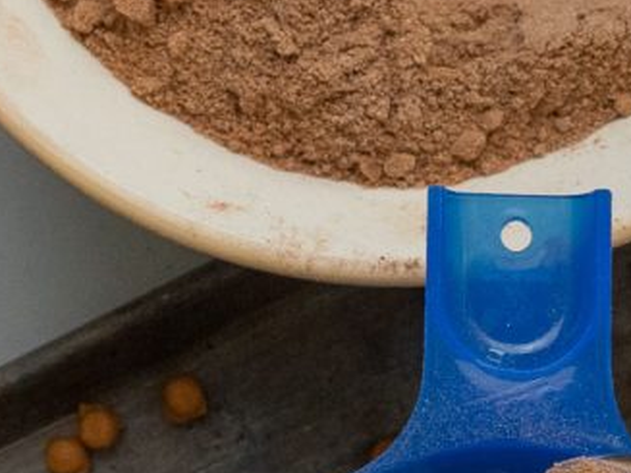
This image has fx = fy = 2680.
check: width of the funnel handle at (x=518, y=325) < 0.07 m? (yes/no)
Yes
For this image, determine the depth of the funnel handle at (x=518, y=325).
Approximately 0.536 m.
